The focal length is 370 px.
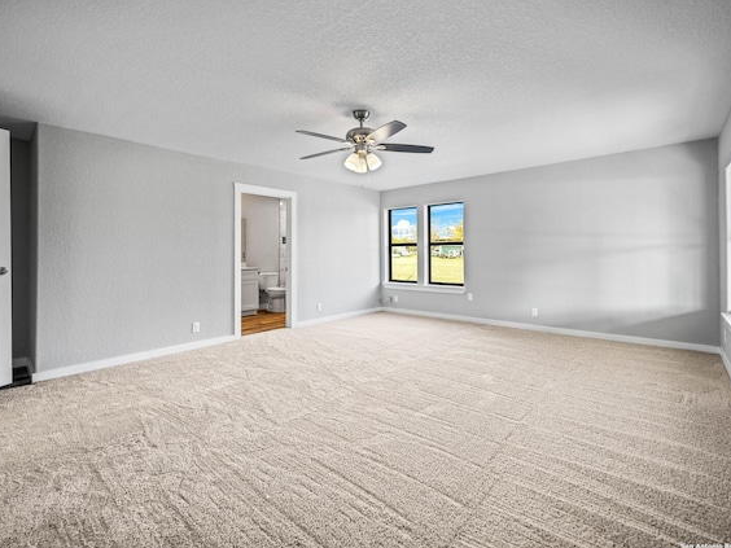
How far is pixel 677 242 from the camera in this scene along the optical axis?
4292mm

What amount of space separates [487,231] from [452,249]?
0.77 meters

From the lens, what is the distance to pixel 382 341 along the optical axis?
495 centimetres

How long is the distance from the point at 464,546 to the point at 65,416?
289cm

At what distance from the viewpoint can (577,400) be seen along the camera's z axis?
9.50 ft

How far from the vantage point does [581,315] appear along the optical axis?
16.6ft

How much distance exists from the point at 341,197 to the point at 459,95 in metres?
3.87

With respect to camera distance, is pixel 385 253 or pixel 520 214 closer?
pixel 520 214

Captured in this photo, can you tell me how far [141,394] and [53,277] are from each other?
159cm

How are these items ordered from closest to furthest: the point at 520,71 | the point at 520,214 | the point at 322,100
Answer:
the point at 520,71, the point at 322,100, the point at 520,214

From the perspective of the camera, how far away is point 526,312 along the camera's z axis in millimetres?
5591

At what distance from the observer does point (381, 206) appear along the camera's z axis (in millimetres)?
7450

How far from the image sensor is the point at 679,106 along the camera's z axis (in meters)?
3.17

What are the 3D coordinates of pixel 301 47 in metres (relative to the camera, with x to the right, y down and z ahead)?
(-0.39, -1.39, 2.30)

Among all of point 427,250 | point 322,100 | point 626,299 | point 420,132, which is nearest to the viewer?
point 322,100

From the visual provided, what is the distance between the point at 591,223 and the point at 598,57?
3.06 m

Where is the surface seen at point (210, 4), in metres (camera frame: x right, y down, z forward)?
(-0.78, -1.37, 1.92)

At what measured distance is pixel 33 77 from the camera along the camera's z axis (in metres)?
2.70

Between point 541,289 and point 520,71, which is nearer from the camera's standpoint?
point 520,71

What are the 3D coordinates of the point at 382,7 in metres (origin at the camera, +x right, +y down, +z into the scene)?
(0.09, -1.37, 1.91)

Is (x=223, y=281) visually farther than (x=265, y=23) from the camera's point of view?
Yes

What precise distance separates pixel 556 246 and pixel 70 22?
17.9 feet

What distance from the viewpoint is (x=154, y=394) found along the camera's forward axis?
10.5 feet
